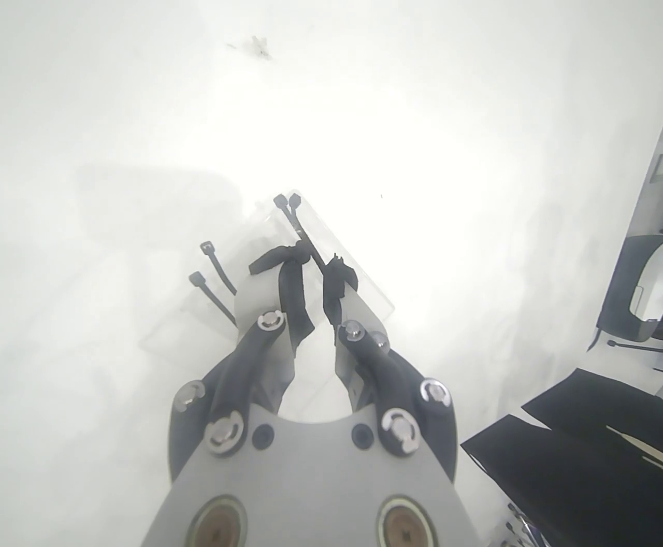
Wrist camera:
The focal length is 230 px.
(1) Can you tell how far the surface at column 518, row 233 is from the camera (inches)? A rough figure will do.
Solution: 9 in
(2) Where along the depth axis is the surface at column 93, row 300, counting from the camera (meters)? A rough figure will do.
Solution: 0.12 m
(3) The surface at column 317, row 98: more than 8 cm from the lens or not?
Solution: yes
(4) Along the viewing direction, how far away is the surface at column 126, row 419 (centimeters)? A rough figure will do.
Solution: 14 cm
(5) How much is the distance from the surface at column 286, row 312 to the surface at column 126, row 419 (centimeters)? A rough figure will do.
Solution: 13 cm
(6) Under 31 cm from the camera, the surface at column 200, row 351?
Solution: yes
